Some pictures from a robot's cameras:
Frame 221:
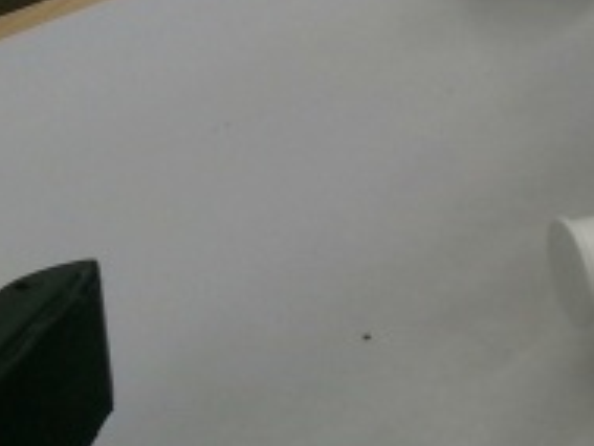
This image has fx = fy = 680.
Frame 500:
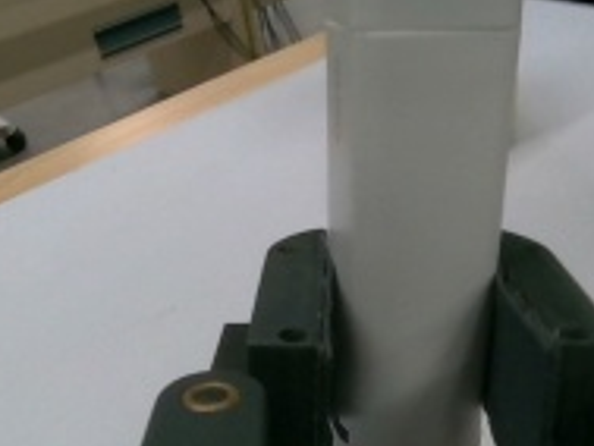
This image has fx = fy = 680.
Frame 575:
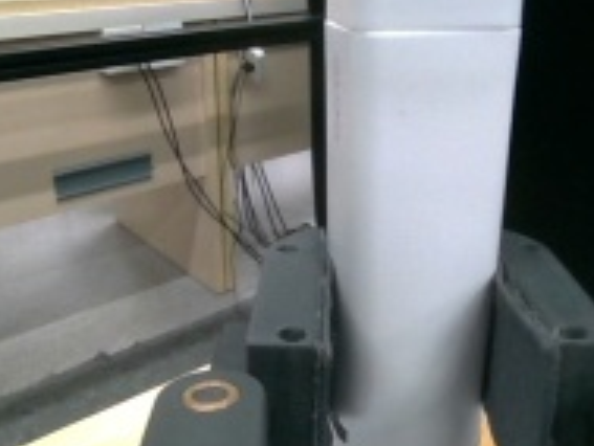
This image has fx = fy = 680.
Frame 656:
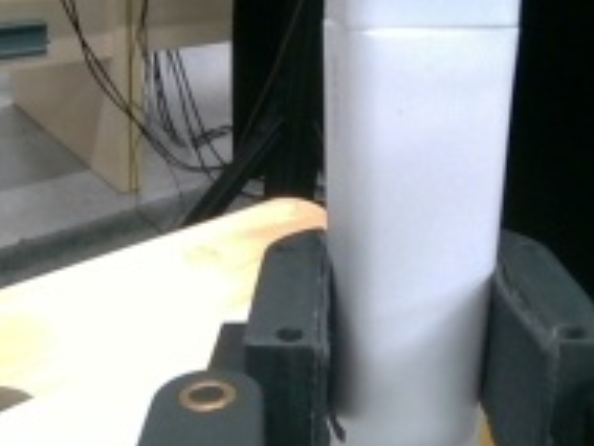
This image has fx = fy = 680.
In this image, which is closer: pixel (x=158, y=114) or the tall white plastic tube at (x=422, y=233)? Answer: tall white plastic tube at (x=422, y=233)
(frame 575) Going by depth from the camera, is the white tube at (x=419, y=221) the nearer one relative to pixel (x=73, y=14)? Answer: Yep.
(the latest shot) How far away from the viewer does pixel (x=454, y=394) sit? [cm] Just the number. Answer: 9.2
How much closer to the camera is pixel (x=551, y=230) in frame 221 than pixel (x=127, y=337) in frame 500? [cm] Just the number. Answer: 13.4
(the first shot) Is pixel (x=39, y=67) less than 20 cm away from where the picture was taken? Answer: Nope.
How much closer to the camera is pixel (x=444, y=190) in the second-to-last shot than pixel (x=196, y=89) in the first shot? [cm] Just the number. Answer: 23.9
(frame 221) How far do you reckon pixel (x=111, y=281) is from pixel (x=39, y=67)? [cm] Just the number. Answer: 18.0
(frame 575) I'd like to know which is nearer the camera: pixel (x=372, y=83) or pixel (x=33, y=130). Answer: pixel (x=372, y=83)
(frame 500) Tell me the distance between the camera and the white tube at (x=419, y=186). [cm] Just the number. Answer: 8.3
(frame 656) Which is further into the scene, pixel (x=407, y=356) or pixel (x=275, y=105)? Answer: pixel (x=275, y=105)
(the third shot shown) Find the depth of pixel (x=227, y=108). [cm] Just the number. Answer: 155.0
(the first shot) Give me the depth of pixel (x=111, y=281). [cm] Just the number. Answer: 23.4
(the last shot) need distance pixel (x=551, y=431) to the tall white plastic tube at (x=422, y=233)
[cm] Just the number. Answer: 2.8
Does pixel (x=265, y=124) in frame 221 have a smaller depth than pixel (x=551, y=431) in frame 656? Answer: Nope.
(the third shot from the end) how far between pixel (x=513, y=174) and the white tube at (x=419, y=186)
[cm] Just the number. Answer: 29.3
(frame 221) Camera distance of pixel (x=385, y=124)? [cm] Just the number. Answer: 27.9
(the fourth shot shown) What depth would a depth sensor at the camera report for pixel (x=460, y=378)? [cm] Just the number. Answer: 9.2
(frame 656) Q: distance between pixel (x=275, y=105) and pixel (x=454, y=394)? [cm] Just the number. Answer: 117.5
